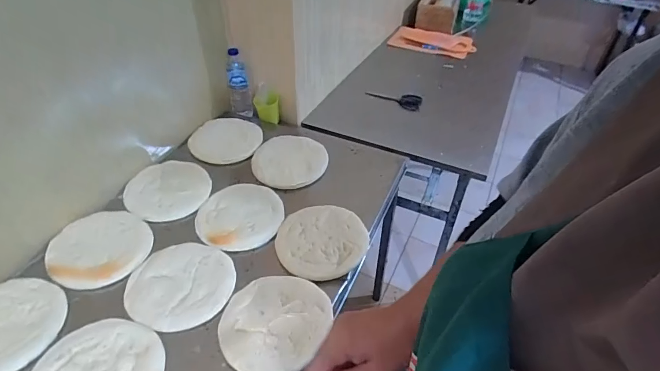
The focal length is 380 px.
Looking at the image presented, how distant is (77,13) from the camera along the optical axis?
2.737 ft

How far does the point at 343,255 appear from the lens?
801 mm

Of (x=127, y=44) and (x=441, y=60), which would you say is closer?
(x=127, y=44)

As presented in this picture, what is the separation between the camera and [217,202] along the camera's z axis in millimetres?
909

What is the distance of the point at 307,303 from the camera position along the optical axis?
2.363 feet

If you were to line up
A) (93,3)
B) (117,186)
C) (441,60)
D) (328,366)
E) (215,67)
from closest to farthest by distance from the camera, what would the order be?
(328,366) → (93,3) → (117,186) → (215,67) → (441,60)

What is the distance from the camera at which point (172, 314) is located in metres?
0.690

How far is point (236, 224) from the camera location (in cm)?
87.0

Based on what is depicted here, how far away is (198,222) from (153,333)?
27.4 cm

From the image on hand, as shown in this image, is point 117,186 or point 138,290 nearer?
point 138,290

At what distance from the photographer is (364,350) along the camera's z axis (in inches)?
14.98

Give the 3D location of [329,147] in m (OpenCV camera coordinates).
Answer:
(-0.002, -0.107, 1.073)

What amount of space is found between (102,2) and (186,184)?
44.2cm

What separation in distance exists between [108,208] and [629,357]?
970 millimetres

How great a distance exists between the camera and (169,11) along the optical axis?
0.947 m

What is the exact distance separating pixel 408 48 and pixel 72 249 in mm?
1516

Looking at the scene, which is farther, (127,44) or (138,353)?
(127,44)

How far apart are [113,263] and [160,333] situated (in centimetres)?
20.4

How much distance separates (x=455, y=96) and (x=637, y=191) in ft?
5.234

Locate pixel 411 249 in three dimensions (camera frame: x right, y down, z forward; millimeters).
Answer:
(400, 315, 1873)

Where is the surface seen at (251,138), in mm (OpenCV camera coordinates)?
(-233, -140, 1130)

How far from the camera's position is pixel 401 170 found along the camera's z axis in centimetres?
103.7

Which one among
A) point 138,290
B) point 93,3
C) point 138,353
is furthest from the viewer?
point 93,3
